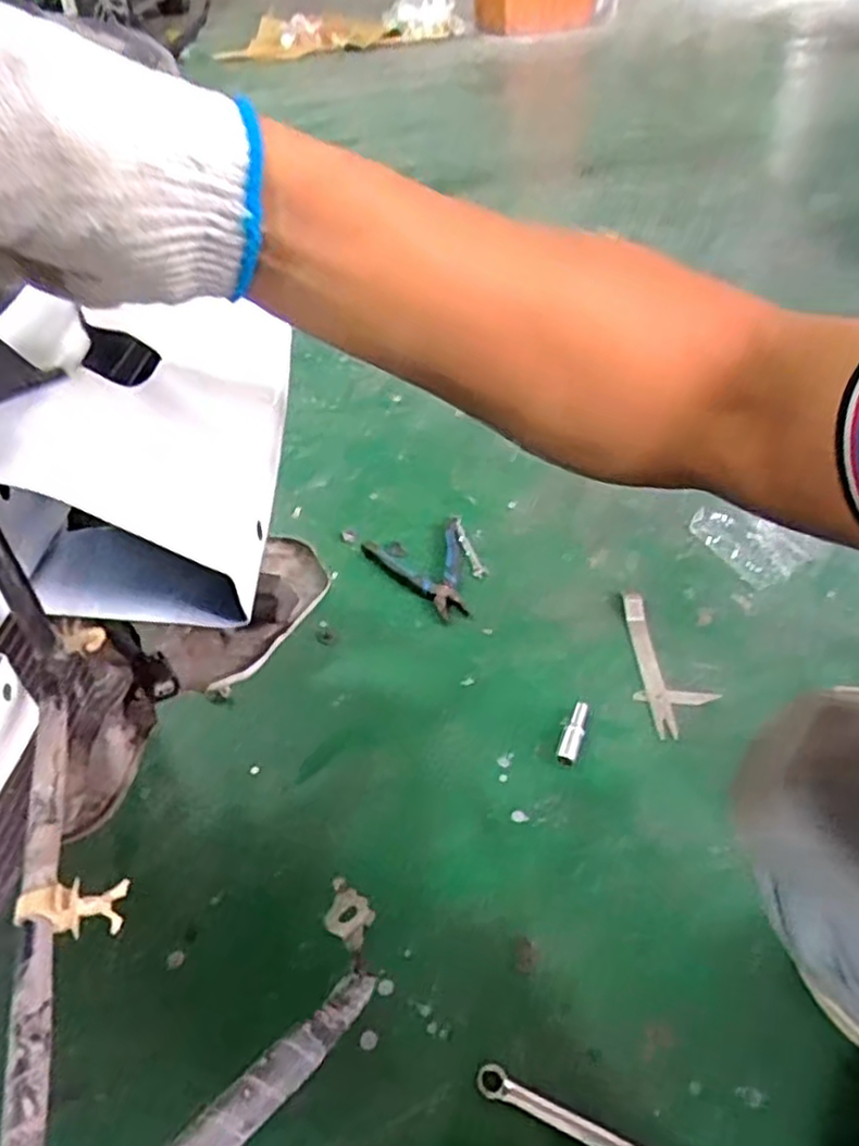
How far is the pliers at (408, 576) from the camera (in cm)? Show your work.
Edges: (362, 552), (459, 528)
Actual size across the line of sight ≈ 13.8 cm
Apparent size = √((459 - 362)² + (552 - 528)²) = 100 px
Focal length ≈ 780 px
Distance from the camera = focal length · actual size / apparent size = 780 · 13.8 / 100 = 107.6 cm
